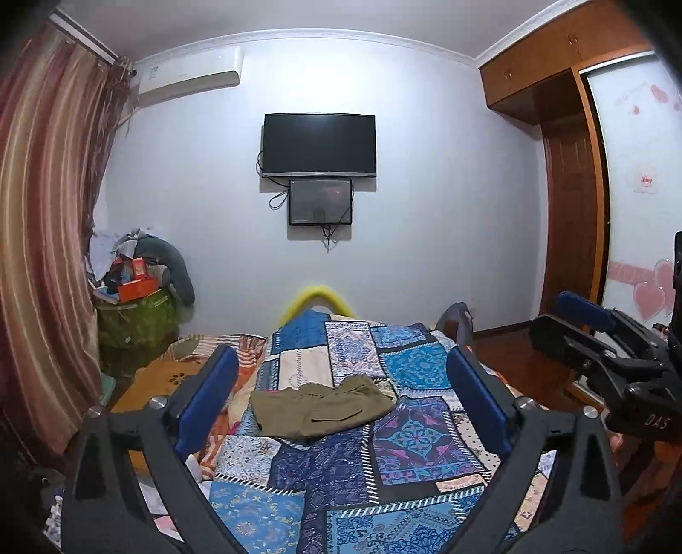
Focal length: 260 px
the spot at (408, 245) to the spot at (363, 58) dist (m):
1.48
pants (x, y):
(320, 411)
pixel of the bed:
(426, 460)
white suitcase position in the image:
not in frame
